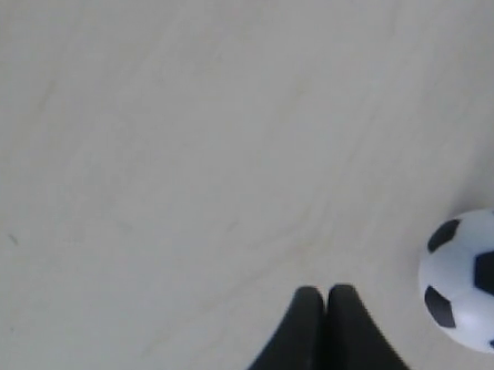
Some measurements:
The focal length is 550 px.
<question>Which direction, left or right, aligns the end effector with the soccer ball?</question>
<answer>right</answer>
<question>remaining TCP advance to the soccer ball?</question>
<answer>0.007 metres</answer>
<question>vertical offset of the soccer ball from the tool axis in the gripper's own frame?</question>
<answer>up by 0.008 metres</answer>
